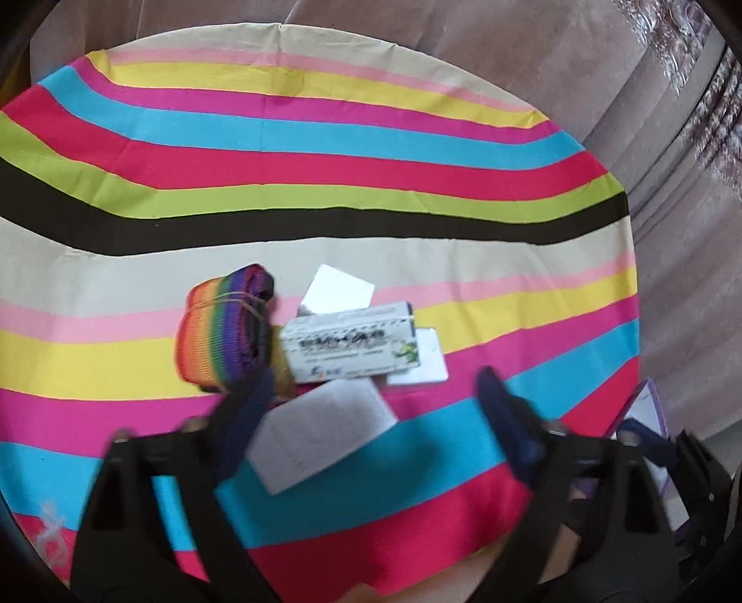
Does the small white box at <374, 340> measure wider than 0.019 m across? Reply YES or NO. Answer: YES
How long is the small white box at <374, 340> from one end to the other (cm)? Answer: 7.1
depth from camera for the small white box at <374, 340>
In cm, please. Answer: 14.6
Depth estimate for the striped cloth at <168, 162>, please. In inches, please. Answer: 9.1
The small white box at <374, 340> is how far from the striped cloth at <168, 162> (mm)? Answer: 298
